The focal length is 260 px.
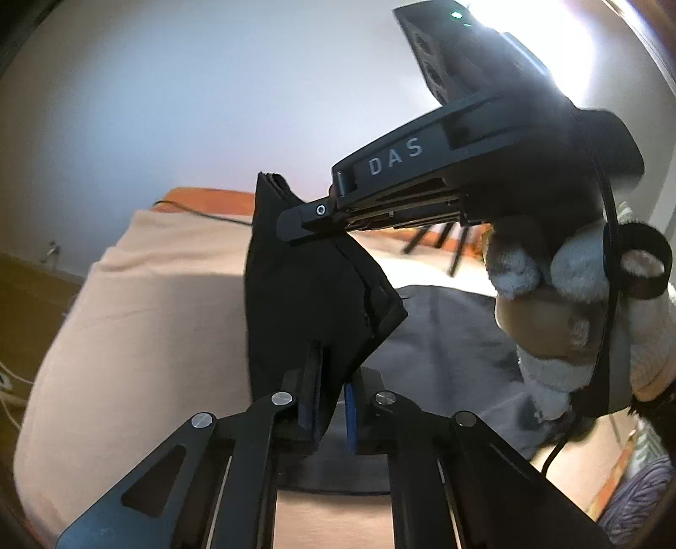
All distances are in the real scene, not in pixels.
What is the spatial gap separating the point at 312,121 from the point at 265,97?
0.270 feet

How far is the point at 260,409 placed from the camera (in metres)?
0.070

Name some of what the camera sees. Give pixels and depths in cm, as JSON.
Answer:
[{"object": "peach sheet", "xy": [148, 317], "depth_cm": 17.9}]

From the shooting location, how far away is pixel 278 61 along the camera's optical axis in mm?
265

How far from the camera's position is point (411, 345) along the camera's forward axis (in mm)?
232

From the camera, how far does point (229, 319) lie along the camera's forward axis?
20.4cm

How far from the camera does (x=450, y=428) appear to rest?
0.061 m

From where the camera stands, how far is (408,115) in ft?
1.090

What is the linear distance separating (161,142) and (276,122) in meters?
0.203

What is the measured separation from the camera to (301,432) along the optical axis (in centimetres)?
6.6

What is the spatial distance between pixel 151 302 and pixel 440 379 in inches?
10.75

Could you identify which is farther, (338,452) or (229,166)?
(229,166)

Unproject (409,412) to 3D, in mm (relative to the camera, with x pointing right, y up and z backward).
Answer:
(23, -41, -69)

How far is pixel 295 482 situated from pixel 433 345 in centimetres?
17.9

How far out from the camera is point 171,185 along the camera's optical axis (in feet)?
1.232

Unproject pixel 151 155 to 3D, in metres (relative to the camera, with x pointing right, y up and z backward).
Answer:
(-0.315, 0.214, -0.330)
